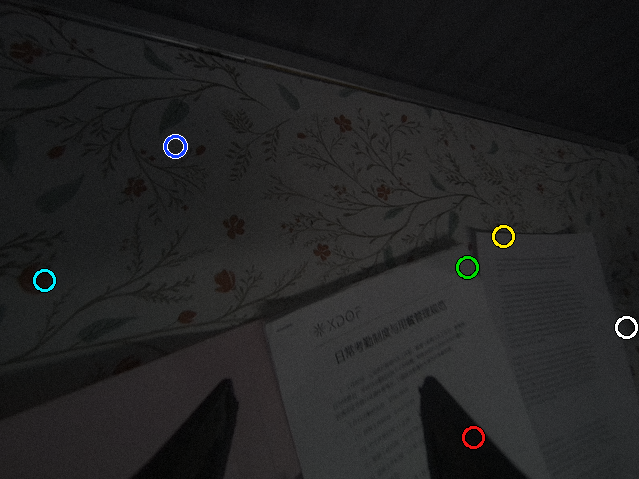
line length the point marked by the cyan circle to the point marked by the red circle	228 millimetres
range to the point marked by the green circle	263 millimetres
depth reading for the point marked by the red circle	66 millimetres
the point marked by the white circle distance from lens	361 millimetres
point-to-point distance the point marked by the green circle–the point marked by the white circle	310 millimetres
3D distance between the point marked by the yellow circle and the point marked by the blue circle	351 millimetres
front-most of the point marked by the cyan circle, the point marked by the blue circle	the point marked by the cyan circle
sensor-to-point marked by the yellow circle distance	314 millimetres
